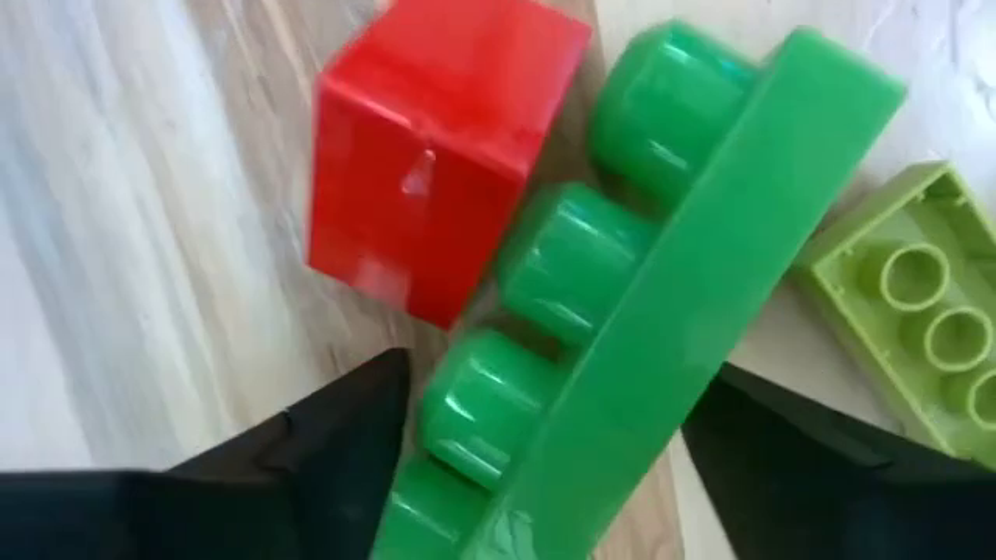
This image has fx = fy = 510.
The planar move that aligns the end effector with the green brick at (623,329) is 0.9 cm to the right and 2.3 cm up.
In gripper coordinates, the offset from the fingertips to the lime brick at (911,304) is 6.9 cm to the right, 1.9 cm up and 0.8 cm back.
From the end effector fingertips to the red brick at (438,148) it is 6.0 cm.
